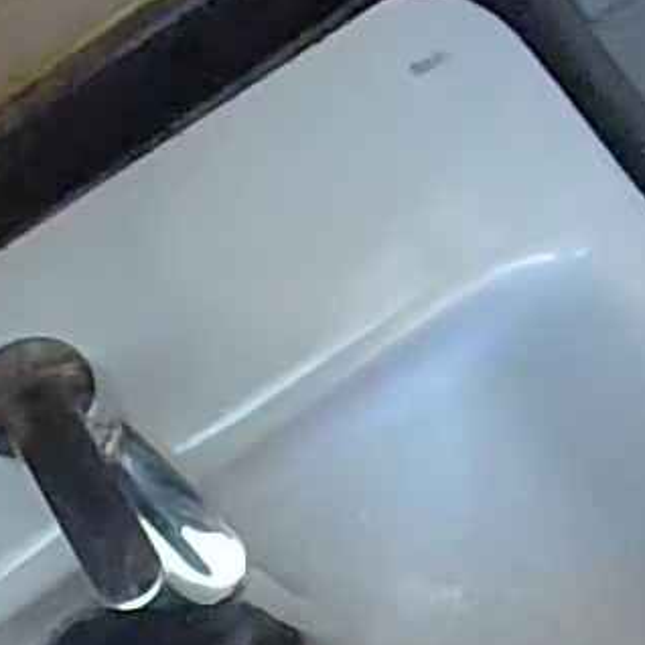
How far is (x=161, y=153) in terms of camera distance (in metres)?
0.538

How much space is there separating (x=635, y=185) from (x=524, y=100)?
0.216 ft

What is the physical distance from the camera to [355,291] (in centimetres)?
56.7

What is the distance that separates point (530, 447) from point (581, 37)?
0.202m

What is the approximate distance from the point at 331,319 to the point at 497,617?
183 mm

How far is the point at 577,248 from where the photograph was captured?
548 mm

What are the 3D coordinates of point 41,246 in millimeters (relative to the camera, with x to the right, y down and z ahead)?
(-127, -34, 530)

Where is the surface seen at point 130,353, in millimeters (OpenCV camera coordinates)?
(-92, 16, 553)

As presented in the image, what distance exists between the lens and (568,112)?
53.6cm

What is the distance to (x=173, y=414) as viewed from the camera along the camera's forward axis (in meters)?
0.561

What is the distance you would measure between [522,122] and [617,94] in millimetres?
46

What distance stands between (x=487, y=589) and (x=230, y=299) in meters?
0.205

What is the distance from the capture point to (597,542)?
22.27 inches

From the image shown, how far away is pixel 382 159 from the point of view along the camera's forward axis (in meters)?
0.551

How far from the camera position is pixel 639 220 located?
53.4 cm

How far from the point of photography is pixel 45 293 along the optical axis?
0.533m

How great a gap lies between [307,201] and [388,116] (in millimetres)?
56

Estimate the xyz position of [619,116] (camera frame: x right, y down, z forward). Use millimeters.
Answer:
(137, -94, 523)
